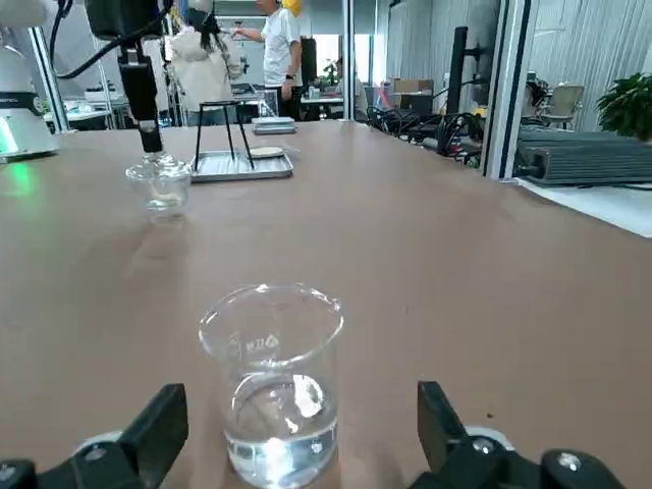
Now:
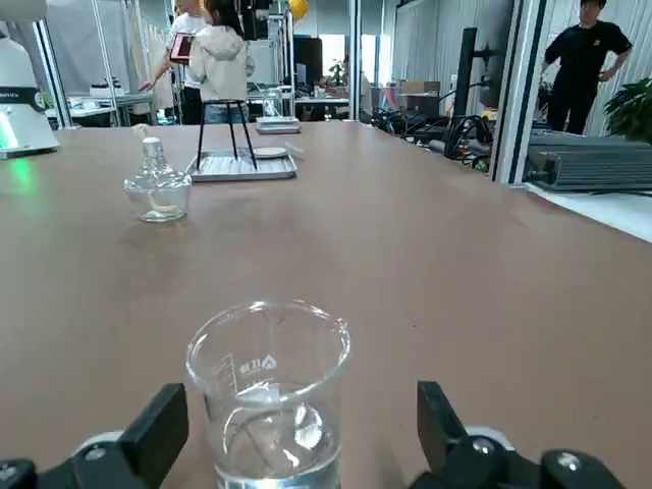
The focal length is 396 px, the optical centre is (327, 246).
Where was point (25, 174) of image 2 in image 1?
[25, 177]
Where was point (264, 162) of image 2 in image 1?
[261, 162]
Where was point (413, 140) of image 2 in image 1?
[406, 138]
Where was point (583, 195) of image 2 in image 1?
[572, 189]
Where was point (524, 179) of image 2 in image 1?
[514, 174]
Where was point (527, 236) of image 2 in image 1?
[515, 228]
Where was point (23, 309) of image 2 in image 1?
[36, 303]
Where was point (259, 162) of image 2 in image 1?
[256, 162]
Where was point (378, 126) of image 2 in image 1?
[373, 125]
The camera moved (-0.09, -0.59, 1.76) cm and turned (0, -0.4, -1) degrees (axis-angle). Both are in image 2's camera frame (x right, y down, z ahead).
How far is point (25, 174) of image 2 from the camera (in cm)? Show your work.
In image 1: (25, 177)
Lens distortion: small
With the camera's turn undone = (25, 177) rotated by (0, 0.4, 1) degrees = (31, 172)
Shift in x = 31 − 25 = 6 px, too small to triangulate
Depth by eye ≈ 74.4 cm
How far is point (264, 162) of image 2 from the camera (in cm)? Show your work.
In image 1: (261, 162)
Lens distortion: small
With the camera's turn undone = (261, 162) rotated by (0, 0.4, 1) degrees = (265, 161)
Shift in x = 265 − 264 = 1 px, too small to triangulate
Depth by eye ≈ 80.4 cm
